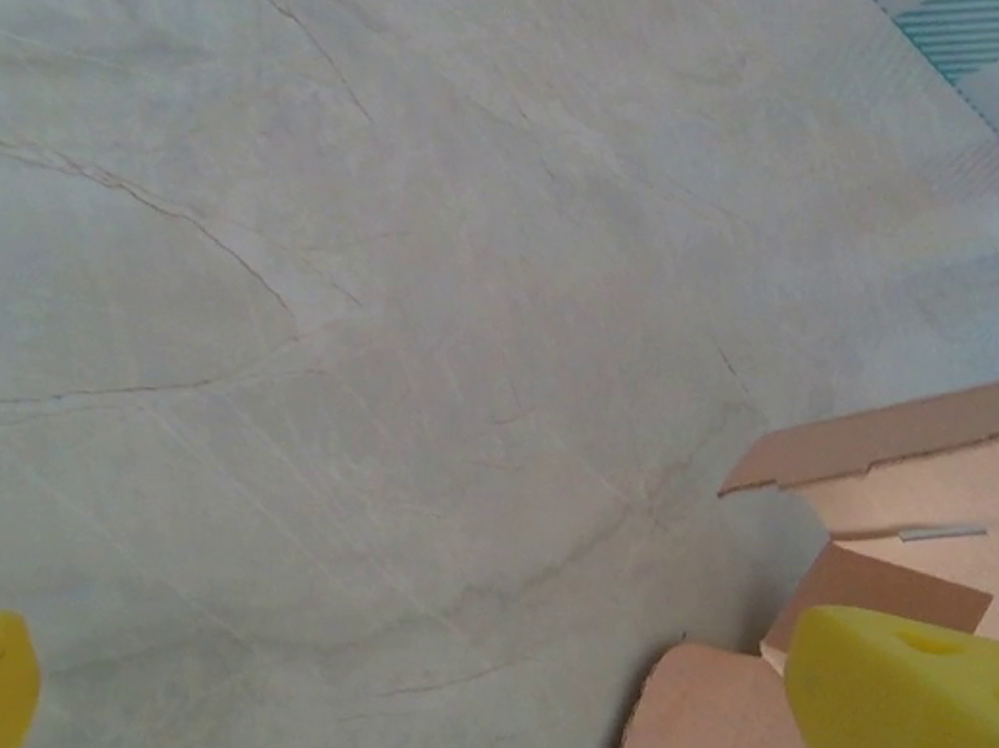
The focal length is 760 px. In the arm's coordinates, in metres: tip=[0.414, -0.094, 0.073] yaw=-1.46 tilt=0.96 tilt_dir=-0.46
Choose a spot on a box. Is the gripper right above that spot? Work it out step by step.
Box: pixel (915, 486)
Spot straight below the gripper: (226, 636)
Gap right in the picture ≈ 0.120 m
Gap up in the picture ≈ 0.027 m
Picture right, in the arm's axes = (cos(yaw), sin(yaw)) = (cos(-1.46), sin(-1.46)) = (0.111, -0.994)
Picture up, in the arm's axes = (-sin(yaw), cos(yaw)) = (0.994, 0.111)
Move = gap right × picture right + gap up × picture up = 0.120 × (0.111, -0.994) + 0.027 × (0.994, 0.111) = (0.040, -0.116) m
New position = tip + move = (0.414, -0.094) + (0.040, -0.116) = (0.454, -0.210) m
Length of the move = √(0.040² + (-0.116)²) = 0.123 m
Lined up (within 0.02 m)? 0.123 ≥ 0.02, so no
